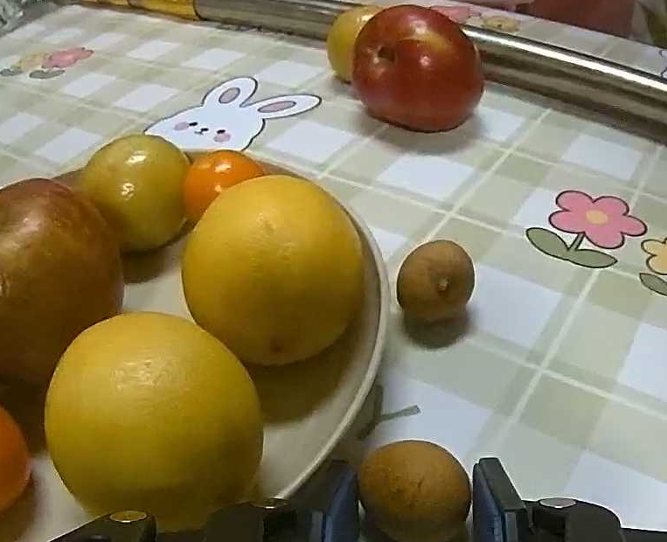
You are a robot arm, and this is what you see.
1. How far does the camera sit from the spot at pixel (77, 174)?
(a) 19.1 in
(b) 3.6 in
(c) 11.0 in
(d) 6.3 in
c
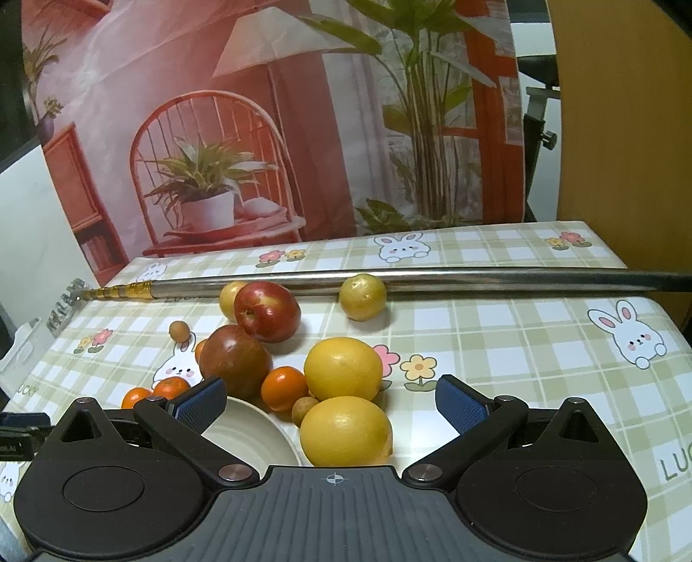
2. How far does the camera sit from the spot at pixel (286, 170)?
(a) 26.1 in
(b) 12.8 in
a
